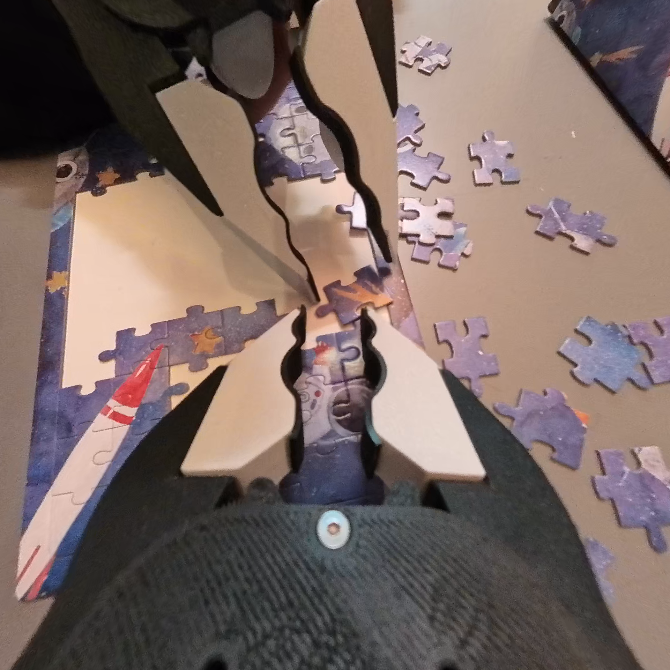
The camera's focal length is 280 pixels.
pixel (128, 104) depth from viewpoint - 4 in.
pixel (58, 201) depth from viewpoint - 8 in.
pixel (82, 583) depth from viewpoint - 2 in.
